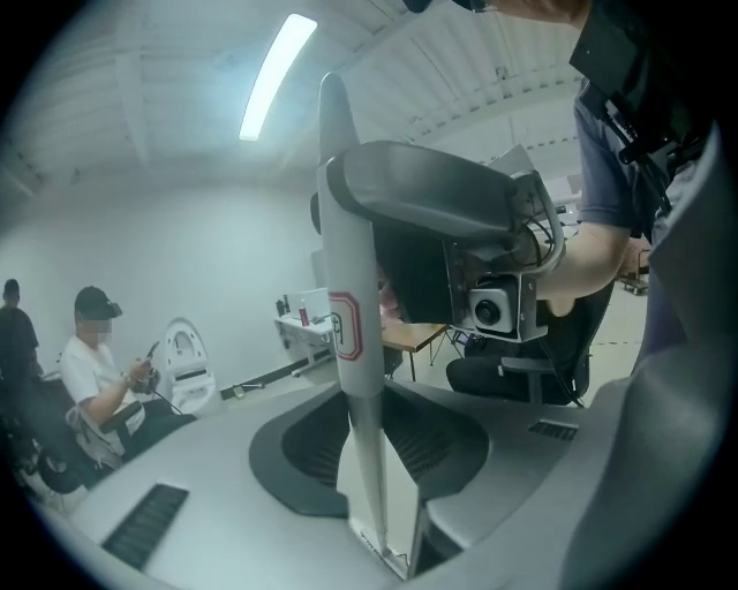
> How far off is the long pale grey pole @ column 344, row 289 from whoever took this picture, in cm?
5.8 cm.
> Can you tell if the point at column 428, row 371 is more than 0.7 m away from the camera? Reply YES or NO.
YES.
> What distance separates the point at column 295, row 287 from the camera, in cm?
213.4 cm.
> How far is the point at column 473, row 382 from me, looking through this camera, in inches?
30.7 in.
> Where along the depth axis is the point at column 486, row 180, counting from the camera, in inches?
3.0 in.
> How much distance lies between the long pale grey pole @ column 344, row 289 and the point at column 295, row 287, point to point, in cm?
224.6 cm.
